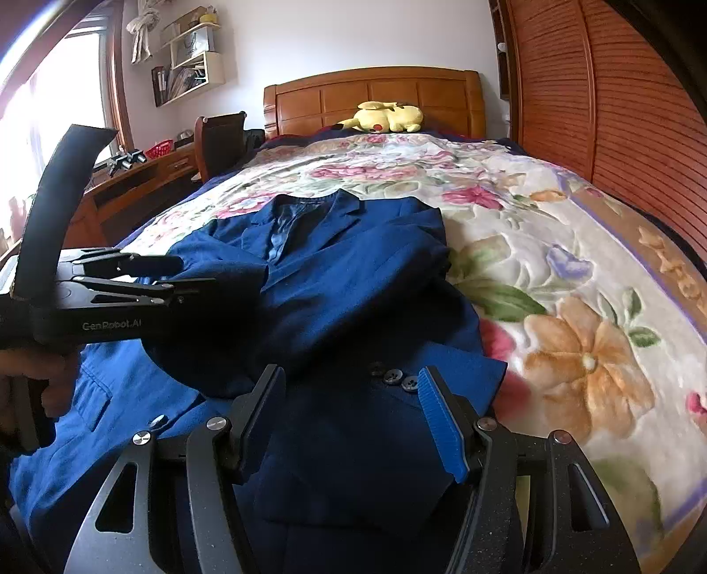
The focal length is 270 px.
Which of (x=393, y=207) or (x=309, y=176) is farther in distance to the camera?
(x=309, y=176)

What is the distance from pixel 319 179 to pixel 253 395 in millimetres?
745

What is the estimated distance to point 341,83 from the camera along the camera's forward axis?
1309 millimetres

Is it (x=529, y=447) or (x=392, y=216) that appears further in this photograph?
(x=392, y=216)

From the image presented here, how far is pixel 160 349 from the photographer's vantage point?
0.482 feet

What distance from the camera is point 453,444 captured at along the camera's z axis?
0.072 metres

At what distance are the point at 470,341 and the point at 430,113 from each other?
1.681 metres

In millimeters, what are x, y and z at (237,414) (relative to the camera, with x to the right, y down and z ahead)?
(-38, 38, 79)

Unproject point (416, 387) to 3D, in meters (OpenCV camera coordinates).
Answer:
(0.040, 0.054, 0.160)

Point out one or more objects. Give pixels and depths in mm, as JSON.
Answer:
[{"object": "headboard", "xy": [375, 95], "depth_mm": 1322}, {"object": "yellow plush toy", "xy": [389, 116], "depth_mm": 1225}]

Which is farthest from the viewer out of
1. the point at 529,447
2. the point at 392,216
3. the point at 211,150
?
the point at 211,150

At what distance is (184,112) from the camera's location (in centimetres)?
151.3

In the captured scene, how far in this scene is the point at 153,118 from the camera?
1284 mm

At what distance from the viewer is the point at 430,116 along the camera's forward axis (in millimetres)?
1331

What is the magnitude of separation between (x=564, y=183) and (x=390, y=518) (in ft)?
2.196

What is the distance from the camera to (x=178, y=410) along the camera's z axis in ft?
0.525

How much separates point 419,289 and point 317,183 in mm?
570

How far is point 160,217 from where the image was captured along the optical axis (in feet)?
2.367
